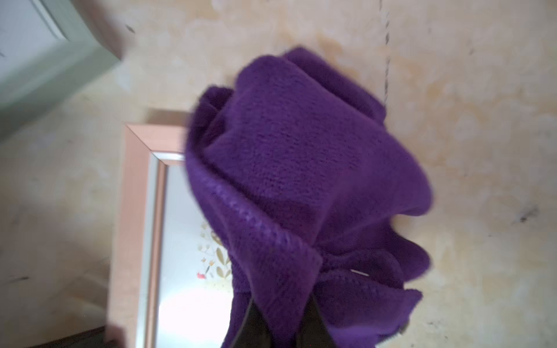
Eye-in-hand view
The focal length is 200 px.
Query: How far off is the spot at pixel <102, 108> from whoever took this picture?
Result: 15.5 centimeters.
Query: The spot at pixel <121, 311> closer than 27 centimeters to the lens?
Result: Yes.
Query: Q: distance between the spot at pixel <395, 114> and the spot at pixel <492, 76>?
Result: 10.6 centimeters.
